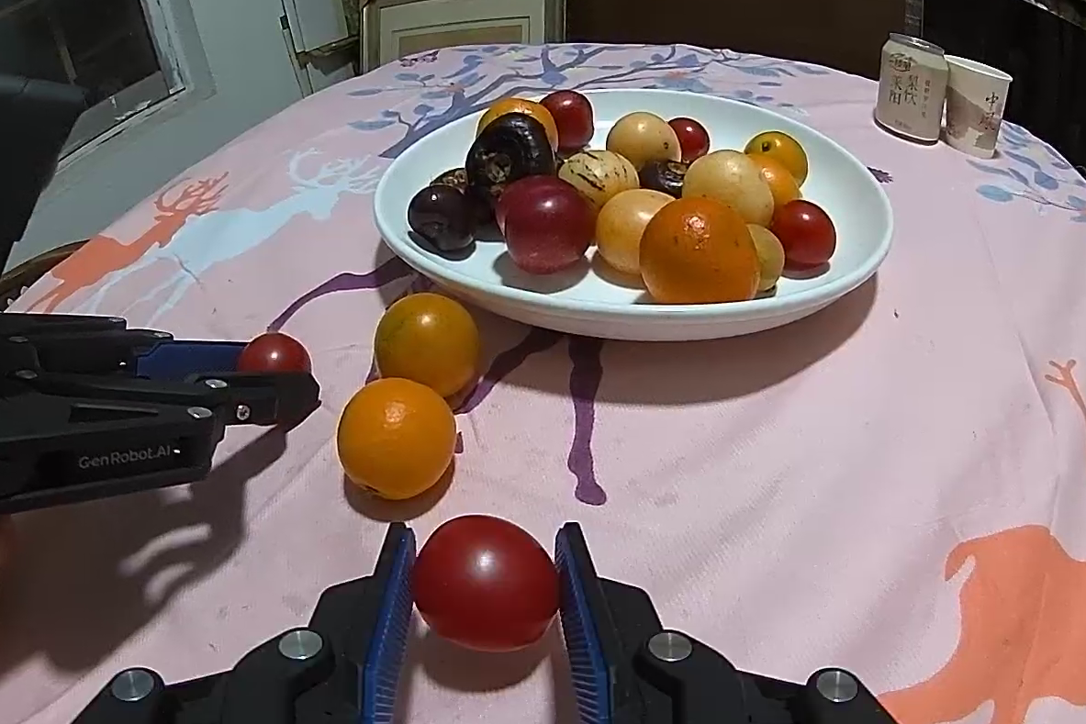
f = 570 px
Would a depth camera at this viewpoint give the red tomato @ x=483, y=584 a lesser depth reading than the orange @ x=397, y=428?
yes
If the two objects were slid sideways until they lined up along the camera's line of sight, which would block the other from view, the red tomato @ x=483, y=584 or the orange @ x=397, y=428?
the red tomato
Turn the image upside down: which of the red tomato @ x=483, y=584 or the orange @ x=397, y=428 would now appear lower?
the orange
